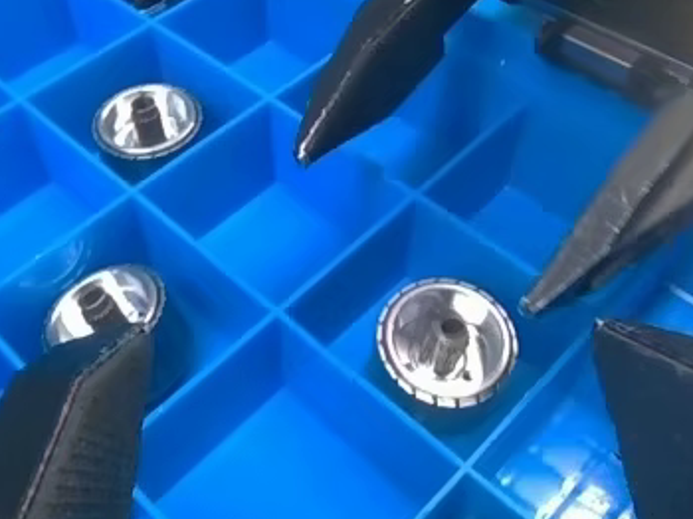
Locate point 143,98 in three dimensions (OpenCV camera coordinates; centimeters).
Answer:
(-6.6, -5.2, 24.7)

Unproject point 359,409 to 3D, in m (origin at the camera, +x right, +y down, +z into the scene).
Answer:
(0.003, 0.036, 0.184)

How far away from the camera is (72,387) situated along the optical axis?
7.7 cm

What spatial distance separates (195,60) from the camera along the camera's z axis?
0.815 ft

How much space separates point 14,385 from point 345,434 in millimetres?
125

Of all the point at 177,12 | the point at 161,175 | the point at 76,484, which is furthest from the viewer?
the point at 177,12

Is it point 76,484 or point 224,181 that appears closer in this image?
point 76,484

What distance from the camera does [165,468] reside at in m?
0.184

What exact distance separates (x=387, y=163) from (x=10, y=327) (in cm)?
12.6

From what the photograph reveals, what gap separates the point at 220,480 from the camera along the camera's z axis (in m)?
0.189

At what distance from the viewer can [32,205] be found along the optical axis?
0.246 metres

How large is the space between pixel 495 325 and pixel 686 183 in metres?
0.059

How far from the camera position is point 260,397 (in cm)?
19.9

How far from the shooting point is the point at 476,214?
9.64 inches

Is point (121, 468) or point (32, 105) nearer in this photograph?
point (121, 468)

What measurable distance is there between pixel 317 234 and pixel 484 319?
0.215ft

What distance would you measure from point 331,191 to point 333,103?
55 millimetres

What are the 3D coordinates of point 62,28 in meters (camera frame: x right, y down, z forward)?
(-0.108, -0.087, 0.287)

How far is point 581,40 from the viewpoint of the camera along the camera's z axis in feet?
0.621

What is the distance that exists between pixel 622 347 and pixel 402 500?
0.106 metres

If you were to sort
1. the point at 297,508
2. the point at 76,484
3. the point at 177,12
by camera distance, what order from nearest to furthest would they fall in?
the point at 76,484, the point at 297,508, the point at 177,12

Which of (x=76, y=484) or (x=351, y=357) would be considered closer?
(x=76, y=484)

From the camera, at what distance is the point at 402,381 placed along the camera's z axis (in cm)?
19.0
